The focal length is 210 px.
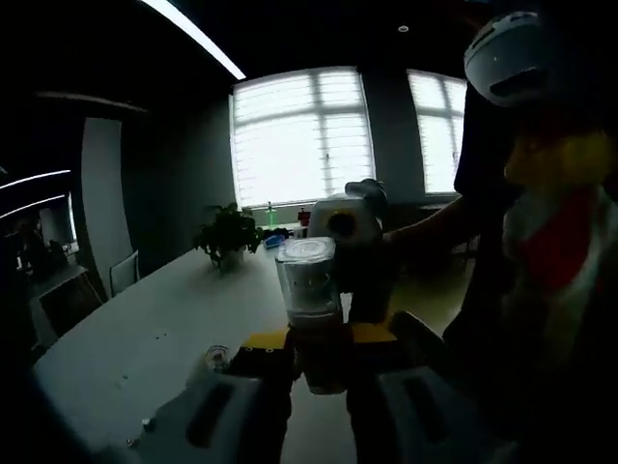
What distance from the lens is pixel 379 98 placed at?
6.811 feet

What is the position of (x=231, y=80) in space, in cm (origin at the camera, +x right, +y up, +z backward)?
(-113.9, 209.4, -209.5)

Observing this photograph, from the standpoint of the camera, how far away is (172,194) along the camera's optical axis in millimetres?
2472

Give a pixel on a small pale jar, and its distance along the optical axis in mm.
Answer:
(217, 359), 243 mm

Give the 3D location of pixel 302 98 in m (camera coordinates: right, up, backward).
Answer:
(-0.132, 1.693, -2.197)

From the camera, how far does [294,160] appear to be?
241.2cm

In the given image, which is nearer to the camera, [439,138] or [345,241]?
[345,241]

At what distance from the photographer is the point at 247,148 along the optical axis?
94.58 inches

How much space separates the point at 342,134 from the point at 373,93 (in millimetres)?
724

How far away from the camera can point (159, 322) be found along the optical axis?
532mm

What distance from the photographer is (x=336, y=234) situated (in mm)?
200

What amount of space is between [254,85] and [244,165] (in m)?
1.171

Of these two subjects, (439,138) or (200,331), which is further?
(439,138)

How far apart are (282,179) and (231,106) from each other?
1295mm

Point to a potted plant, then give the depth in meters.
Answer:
(227,237), 0.962 meters

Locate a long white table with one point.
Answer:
(145, 338)

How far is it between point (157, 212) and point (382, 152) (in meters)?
3.309

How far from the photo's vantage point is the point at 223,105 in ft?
7.248

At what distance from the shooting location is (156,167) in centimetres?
235.2

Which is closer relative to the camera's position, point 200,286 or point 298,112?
point 200,286
